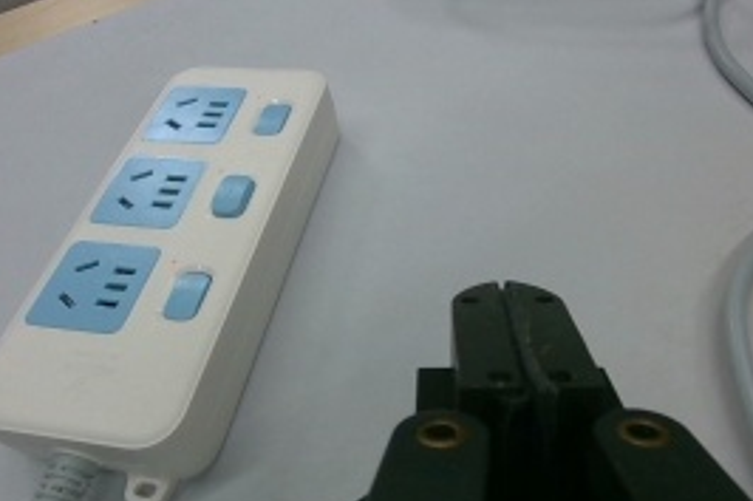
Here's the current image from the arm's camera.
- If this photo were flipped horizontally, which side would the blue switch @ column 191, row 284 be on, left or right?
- Right
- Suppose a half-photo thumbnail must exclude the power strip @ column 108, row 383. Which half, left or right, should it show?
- Right
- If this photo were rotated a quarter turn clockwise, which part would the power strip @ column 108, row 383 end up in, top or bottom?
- Top
